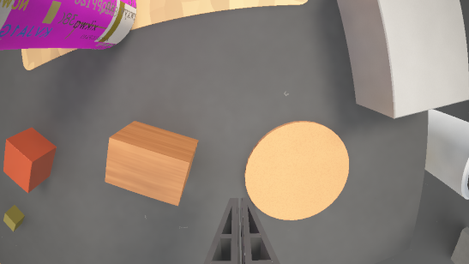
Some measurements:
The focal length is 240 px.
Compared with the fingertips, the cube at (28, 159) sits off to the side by 17.1 cm left.
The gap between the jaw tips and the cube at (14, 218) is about 29.1 cm.
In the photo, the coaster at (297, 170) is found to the right of the gripper.
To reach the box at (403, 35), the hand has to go right.
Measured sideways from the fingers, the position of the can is 7.4 cm left.
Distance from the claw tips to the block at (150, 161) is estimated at 6.9 cm.
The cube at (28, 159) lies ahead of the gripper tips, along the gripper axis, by 4.9 cm.
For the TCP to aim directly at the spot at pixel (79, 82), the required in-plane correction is 12.9 cm left and 5.3 cm up.
